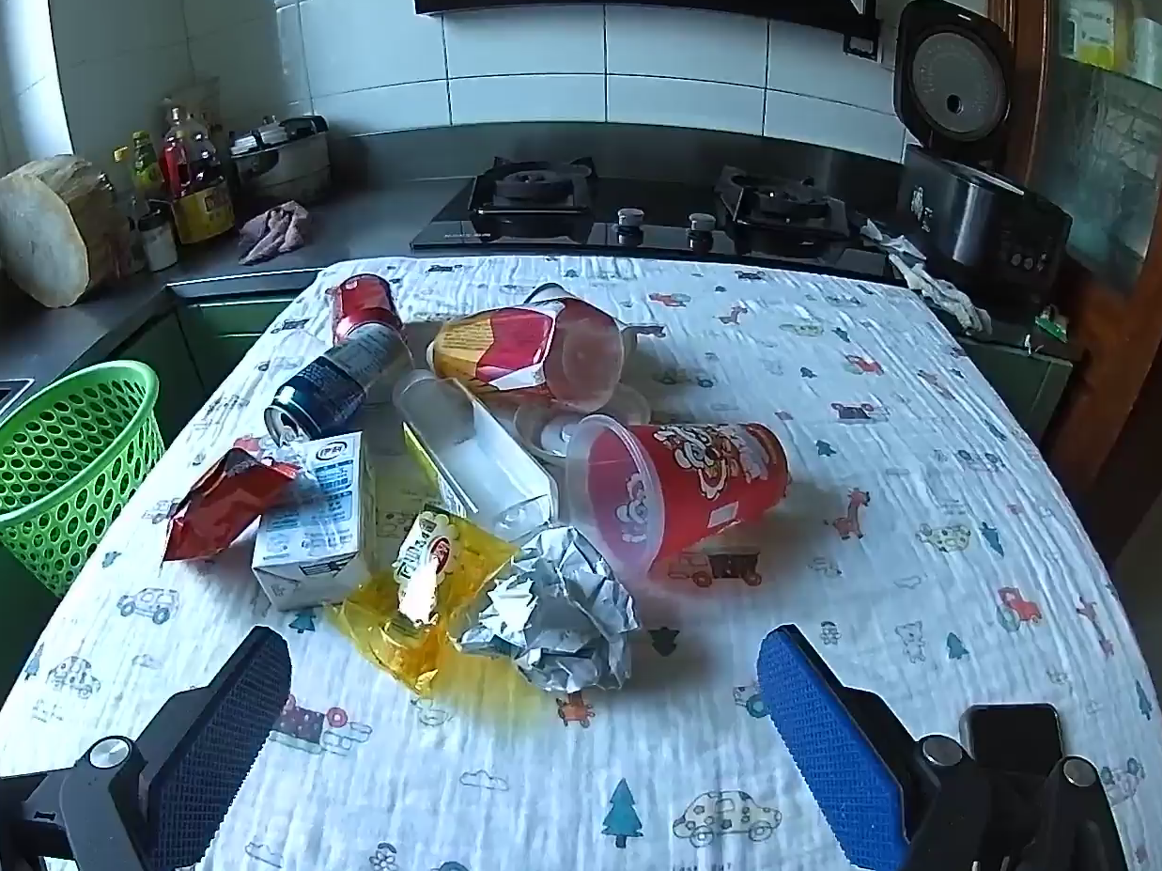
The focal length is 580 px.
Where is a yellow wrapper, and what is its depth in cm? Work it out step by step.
Pixel: (403, 616)
Endpoints: (374, 662), (462, 518)
Apparent size = √((462 − 374)² + (662 − 518)²) = 169 px
Real size ≈ 8.2 cm
Depth = focal length × real size ÷ apparent size = 580 × 8.2 ÷ 169 = 28.1 cm
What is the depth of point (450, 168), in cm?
111.7
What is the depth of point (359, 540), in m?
0.299
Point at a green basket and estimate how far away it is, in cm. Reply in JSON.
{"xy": [63, 463], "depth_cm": 56.4}
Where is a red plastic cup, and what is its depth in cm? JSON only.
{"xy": [648, 489], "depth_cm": 26.5}
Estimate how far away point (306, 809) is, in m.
0.225
